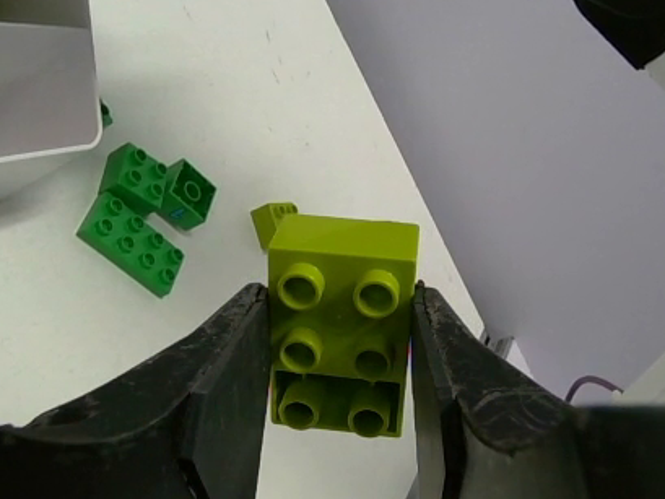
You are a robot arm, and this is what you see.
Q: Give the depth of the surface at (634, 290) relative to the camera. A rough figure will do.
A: Around 77 cm
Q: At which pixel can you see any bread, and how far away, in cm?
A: This photo doesn't show any bread.
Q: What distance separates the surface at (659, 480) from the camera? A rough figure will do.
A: Around 3 cm
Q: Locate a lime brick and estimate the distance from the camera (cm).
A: (340, 319), 14 cm
